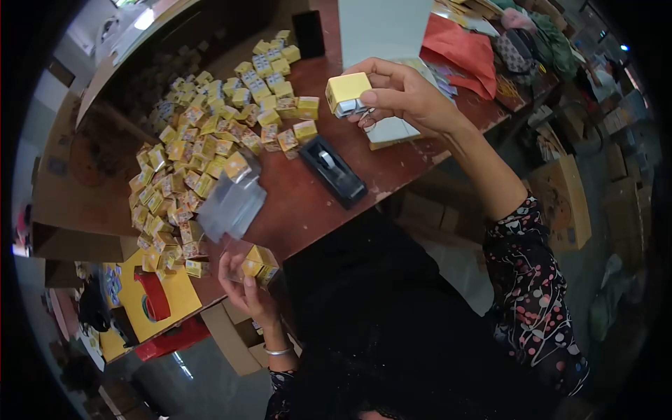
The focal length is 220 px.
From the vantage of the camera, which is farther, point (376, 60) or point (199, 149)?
point (199, 149)

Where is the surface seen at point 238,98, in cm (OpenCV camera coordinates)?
(-26.6, -29.8, 45.6)

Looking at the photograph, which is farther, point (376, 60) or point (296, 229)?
point (296, 229)

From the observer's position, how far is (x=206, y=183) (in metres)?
0.414

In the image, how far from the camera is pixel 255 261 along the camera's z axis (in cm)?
31.2

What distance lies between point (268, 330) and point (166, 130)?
55.0 cm

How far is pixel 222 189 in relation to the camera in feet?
1.420

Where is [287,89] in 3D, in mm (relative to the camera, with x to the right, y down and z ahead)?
(-133, -308, 460)

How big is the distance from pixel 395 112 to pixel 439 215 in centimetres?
91.0

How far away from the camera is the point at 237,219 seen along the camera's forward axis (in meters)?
0.426

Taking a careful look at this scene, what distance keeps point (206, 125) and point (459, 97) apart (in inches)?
26.66

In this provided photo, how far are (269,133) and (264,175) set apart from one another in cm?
9.7

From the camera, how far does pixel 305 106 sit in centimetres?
44.3

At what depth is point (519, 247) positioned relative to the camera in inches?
9.37

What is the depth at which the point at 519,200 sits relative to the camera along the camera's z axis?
232 mm

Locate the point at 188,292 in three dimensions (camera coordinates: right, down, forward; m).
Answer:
(-0.385, 0.202, 0.418)

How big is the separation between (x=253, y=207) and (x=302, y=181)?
120 mm

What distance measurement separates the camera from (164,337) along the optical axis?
656 millimetres

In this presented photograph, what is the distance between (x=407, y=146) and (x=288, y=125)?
0.958 ft

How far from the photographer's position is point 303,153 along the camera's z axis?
405 millimetres
